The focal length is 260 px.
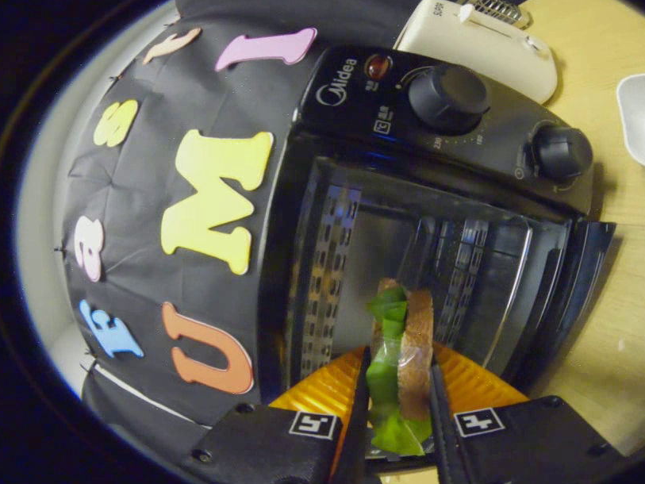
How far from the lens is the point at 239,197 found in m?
0.561

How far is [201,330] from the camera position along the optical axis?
59.6cm

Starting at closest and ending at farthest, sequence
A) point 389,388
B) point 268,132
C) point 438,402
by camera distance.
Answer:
1. point 438,402
2. point 389,388
3. point 268,132

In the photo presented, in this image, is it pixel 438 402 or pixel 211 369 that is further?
pixel 211 369

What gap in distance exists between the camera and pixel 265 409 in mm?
69

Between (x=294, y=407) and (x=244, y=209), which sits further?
(x=244, y=209)

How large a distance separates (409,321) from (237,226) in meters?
0.531

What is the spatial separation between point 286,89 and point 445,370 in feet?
2.069

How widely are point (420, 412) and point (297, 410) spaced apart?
5.5 cm

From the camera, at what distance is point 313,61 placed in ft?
1.508

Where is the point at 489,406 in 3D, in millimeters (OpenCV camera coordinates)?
(53, 67, 56)

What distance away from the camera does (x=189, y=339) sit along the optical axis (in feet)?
1.986

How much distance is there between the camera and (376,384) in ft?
0.318

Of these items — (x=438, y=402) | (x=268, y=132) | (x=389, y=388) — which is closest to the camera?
(x=438, y=402)

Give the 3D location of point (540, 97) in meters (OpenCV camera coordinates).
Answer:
(0.191, -0.165, 0.133)

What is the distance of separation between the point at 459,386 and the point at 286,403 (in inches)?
2.75

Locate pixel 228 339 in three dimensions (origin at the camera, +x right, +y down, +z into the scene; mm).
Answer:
(-261, 277, 590)

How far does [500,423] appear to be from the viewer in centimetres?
4.2

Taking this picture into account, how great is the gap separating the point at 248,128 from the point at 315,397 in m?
0.601

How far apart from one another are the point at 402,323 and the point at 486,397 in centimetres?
5.8

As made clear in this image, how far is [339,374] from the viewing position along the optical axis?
4.09 inches

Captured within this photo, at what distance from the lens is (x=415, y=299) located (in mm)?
118

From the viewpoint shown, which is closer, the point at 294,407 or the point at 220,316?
the point at 294,407
